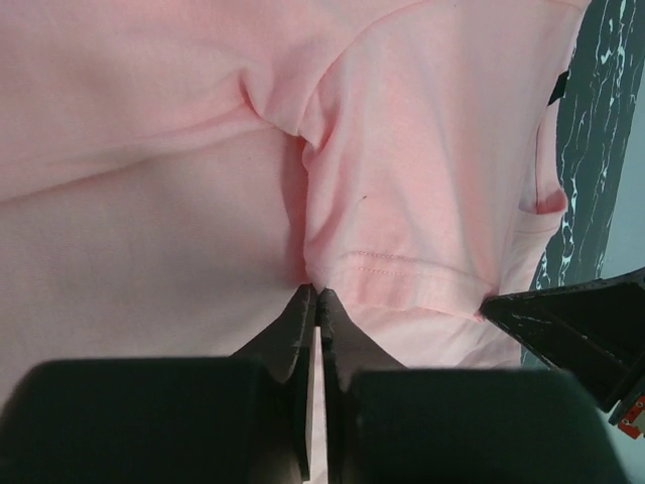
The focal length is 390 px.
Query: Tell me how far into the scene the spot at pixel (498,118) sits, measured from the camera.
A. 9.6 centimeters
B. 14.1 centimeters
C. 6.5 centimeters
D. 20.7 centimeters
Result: D.
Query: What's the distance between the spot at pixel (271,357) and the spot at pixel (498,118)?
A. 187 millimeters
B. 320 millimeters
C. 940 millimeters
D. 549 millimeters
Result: A.
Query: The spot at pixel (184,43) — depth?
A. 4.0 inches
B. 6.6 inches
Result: A.
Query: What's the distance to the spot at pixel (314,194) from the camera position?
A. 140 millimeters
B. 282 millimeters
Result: A.
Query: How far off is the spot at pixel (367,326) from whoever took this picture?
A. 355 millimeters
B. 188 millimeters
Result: B.
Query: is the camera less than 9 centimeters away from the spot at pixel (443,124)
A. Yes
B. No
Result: B.
